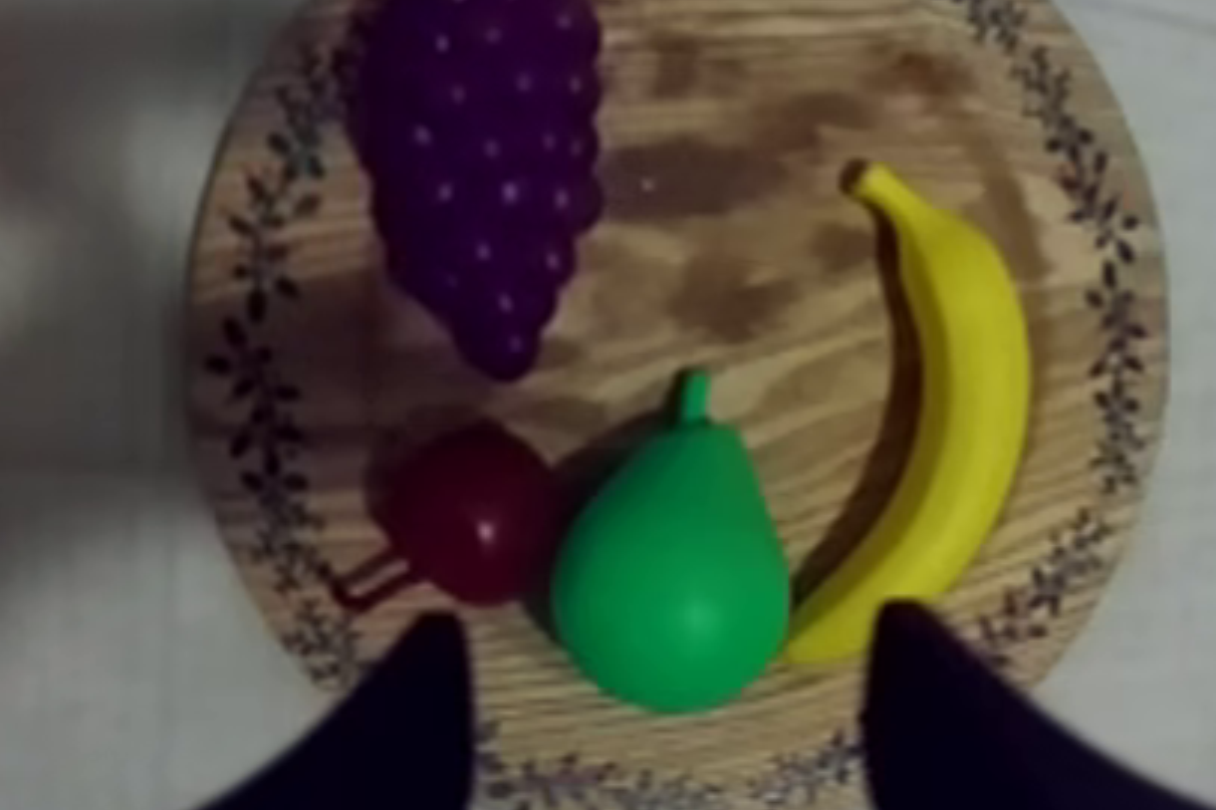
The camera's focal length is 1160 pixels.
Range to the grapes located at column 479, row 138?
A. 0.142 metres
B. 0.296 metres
B
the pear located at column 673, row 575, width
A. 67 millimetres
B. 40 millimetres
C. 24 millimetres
A
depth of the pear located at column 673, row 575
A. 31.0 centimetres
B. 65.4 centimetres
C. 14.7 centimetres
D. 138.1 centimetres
A
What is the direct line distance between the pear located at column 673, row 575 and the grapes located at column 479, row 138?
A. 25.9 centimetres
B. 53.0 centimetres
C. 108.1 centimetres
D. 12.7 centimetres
D
